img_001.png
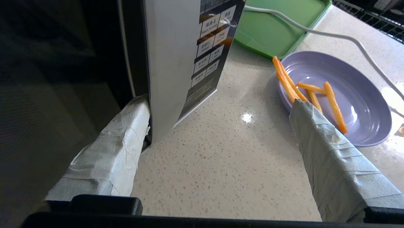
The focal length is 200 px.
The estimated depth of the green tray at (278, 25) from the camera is 428 mm.
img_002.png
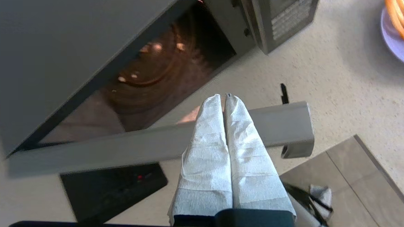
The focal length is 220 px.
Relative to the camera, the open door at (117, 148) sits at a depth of 240 mm.
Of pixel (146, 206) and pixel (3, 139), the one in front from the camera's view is pixel (3, 139).
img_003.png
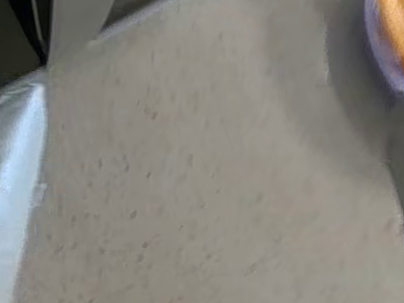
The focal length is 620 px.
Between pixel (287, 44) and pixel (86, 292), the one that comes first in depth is pixel (86, 292).
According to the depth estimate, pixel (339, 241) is 369 mm from the camera.
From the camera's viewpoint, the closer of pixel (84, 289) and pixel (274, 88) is pixel (84, 289).
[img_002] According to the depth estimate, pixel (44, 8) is 271 mm from the camera.
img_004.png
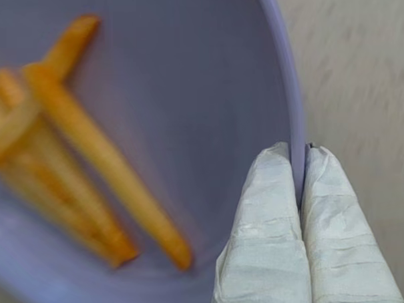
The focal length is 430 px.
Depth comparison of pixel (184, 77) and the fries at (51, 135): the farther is the fries at (51, 135).
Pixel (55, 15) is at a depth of 181 mm.
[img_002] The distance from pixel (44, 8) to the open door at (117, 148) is 199 mm.
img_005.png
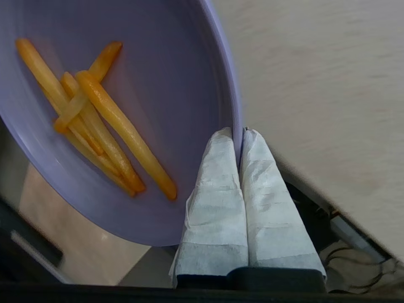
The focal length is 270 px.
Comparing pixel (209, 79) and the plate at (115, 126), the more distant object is the plate at (115, 126).
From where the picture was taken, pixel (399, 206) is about 222 mm away.
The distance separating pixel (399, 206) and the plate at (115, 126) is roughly 236 mm.
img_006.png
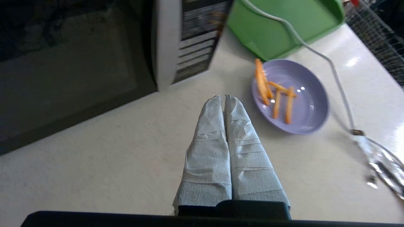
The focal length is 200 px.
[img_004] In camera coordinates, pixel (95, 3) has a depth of 173 mm.
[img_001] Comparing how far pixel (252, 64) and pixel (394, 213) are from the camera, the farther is pixel (252, 64).
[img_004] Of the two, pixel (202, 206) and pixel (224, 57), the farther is pixel (202, 206).
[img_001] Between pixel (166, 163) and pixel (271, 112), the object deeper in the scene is pixel (271, 112).
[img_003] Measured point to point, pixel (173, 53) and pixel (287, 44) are 76 mm apart.
